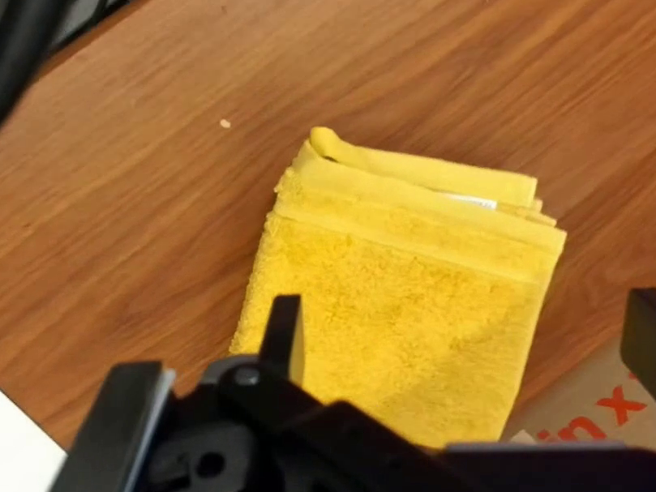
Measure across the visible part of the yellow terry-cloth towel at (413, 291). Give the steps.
True span ≈ 17.8 cm
Edge pixels: (259, 243), (535, 329)
Span in pixels = √((535 − 259)² + (329 − 243)²) = 289 px
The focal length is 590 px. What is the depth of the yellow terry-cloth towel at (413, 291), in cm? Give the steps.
Depth = focal length × true span ÷ span in pixels = 590 × 17.8 ÷ 289 = 36.3 cm
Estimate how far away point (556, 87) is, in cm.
37.0
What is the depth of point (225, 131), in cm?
33.3
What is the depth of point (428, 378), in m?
0.371
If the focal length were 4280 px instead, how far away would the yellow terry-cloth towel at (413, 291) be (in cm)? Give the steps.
Depth = focal length × true span ÷ span in pixels = 4280 × 17.8 ÷ 289 = 263.6 cm
